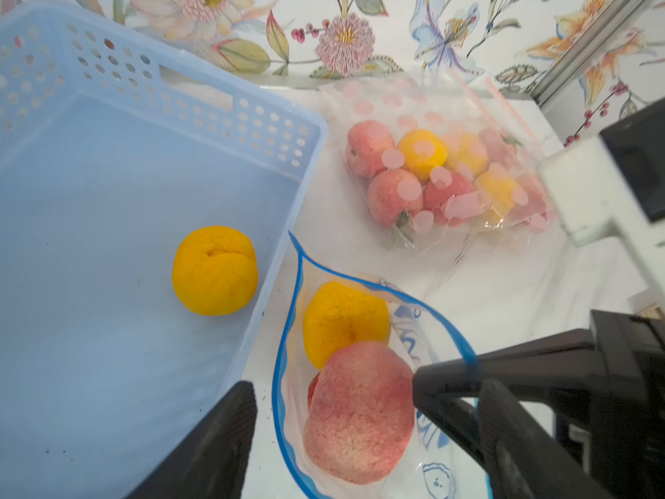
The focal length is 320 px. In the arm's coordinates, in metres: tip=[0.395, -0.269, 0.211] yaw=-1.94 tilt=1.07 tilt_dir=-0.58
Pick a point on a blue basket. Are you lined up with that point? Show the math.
Blue basket: pixel (76, 164)
Where the gripper would land if lowered straight down: (324, 411)
Gap right in the image ≈ -0.205 m
Gap up in the image ≈ 0.184 m
Image right, in the arm's axes = (cos(yaw), sin(yaw)) = (cos(-1.94), sin(-1.94)) = (-0.361, -0.933)
Image up, in the arm's axes = (-sin(yaw), cos(yaw)) = (0.933, -0.361)
Move = gap right * image right + gap up * image up = -0.205 * (-0.361, -0.933) + 0.184 * (0.933, -0.361) = (0.246, 0.125) m
Target = tip + move = (0.395, -0.269) + (0.246, 0.125) = (0.641, -0.144) m
Length of the move = sqrt(0.246^2 + 0.125^2) = 0.276 m
Lined up (within 0.02 m)? 0.276 >= 0.02, so no
